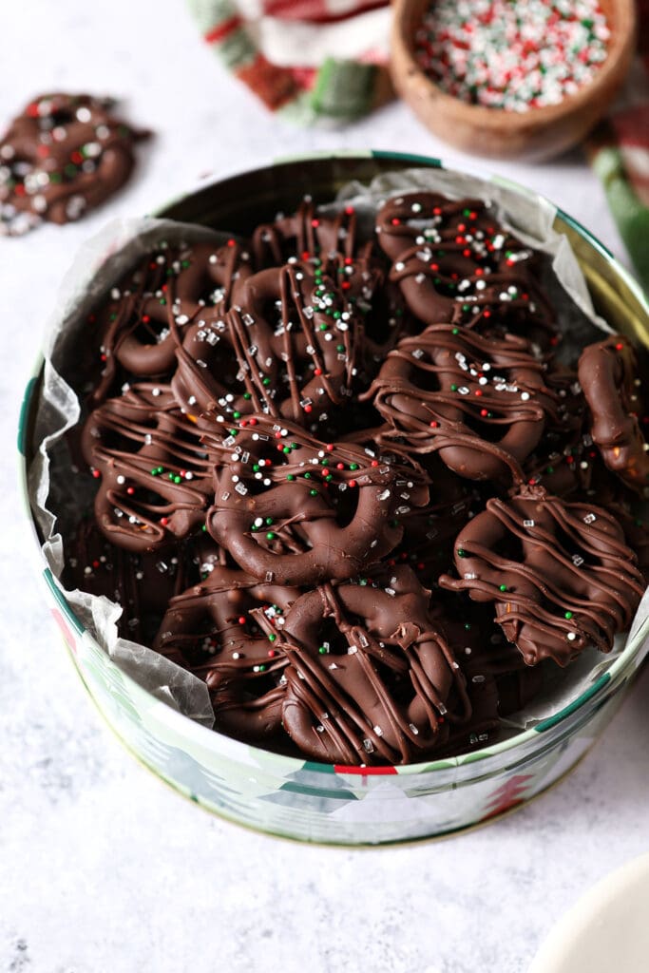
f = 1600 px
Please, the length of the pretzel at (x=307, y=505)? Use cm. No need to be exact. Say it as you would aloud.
Six centimetres

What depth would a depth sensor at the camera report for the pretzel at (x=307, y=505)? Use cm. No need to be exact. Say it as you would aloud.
Forty-seven centimetres

